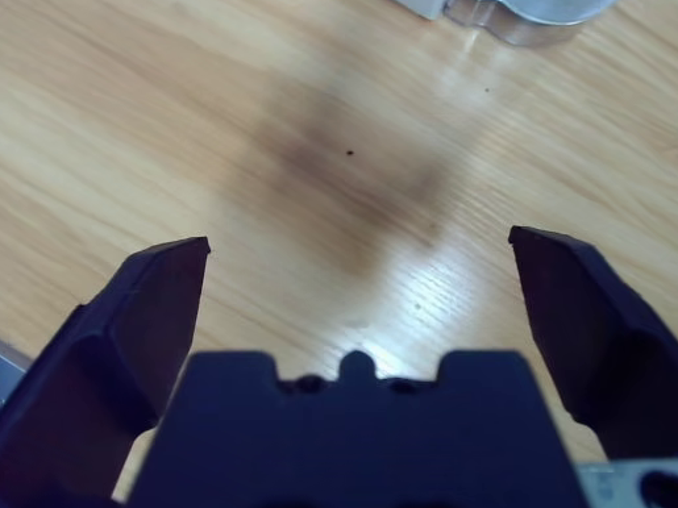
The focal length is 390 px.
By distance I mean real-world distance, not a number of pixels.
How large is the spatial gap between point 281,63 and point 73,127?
0.118 m

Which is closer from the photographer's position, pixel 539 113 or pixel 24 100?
pixel 539 113

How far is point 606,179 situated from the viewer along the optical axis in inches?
7.68

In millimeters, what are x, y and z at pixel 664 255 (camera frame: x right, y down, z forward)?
(170, 1, 196)

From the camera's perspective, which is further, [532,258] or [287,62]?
[287,62]

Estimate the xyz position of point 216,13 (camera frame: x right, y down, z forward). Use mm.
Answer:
(-63, -123, 204)

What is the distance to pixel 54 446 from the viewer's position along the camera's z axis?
0.208 feet

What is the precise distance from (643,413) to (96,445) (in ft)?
0.334

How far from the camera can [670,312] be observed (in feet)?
0.650

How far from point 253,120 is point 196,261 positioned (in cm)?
12.0

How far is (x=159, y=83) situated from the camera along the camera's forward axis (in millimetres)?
210

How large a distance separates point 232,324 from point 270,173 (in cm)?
8.6

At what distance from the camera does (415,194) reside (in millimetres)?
204

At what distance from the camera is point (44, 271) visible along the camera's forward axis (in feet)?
0.741

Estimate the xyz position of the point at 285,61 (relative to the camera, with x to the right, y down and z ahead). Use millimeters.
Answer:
(-28, -99, 204)

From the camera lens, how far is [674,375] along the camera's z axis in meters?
0.062

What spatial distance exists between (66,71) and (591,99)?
274mm

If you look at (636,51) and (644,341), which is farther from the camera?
(636,51)

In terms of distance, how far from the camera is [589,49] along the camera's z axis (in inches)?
7.47

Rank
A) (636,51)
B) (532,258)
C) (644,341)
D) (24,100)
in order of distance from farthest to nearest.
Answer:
(24,100), (636,51), (532,258), (644,341)

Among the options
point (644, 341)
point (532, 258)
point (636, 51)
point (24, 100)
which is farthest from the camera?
point (24, 100)

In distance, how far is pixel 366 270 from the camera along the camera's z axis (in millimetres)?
210

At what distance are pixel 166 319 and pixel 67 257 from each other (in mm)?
172
